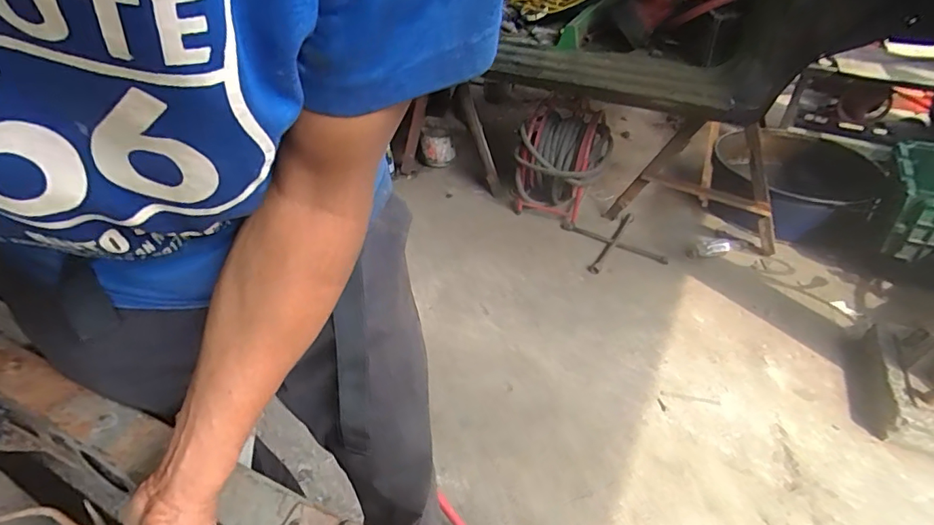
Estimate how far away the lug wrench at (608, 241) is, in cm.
176.3
